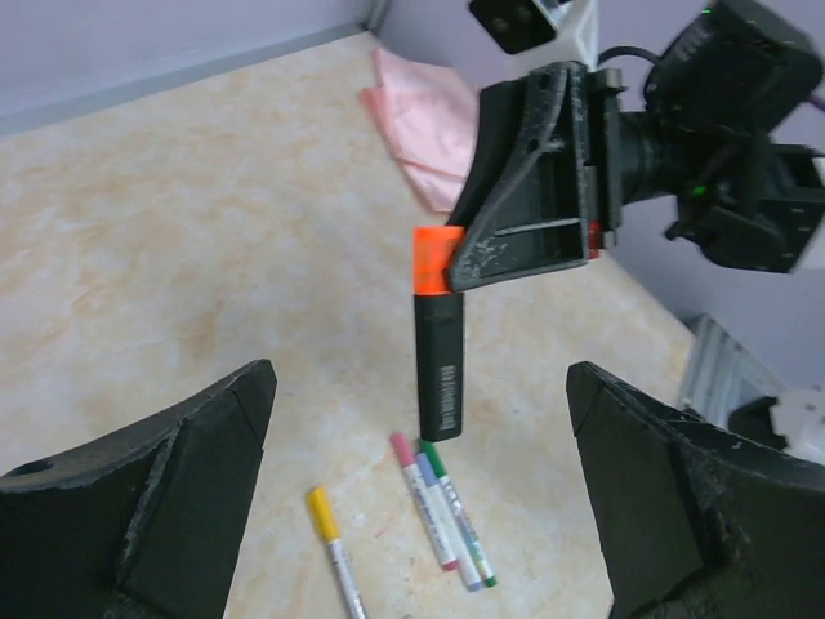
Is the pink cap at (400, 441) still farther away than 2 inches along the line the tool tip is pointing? Yes.
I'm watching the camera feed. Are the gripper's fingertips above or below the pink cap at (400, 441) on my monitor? Above.
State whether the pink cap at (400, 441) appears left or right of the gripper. Left.
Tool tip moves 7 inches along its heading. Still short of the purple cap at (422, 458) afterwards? No.
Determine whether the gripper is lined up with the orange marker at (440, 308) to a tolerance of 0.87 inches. No.
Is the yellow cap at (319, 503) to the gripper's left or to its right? Left.
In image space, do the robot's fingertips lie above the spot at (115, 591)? Yes.
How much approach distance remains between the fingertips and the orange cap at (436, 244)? 3.6 inches.
